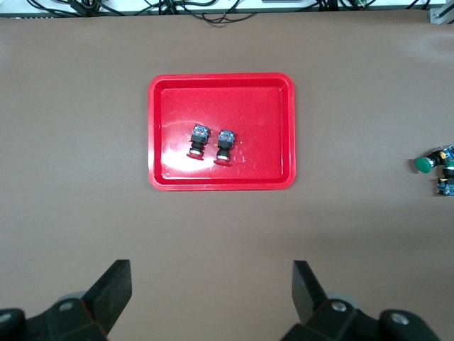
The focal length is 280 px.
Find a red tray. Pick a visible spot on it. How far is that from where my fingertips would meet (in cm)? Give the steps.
Where the fingertips would meet: pixel (211, 277), depth: about 16.4 cm
Red tray: pixel (251, 104), depth: about 65.1 cm
Forward = object depth - fingertip depth = 65.1 - 16.4 = 48.7 cm
Right of the fingertips: about 6.3 cm
Down from the fingertips: about -22.5 cm
Distance = sqrt(forward^2 + right^2 + down^2) = sqrt(48.7^2 + 6.3^2 + (-22.5)^2) = 54.0 cm
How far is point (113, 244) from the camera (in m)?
0.647
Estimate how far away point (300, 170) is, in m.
0.647
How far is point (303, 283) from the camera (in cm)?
12.7
